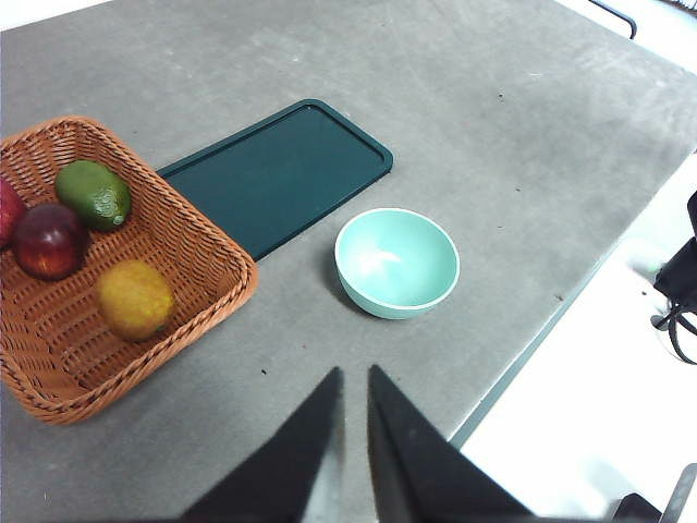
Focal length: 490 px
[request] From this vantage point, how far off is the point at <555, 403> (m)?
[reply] Maybe 0.458 m.
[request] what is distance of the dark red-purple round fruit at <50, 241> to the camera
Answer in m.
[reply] Around 0.417 m.
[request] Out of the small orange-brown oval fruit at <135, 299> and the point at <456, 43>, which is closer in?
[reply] It's the small orange-brown oval fruit at <135, 299>.
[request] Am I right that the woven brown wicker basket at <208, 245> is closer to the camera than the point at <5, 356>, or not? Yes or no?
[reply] no
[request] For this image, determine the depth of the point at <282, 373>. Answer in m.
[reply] It's 0.438 m away.
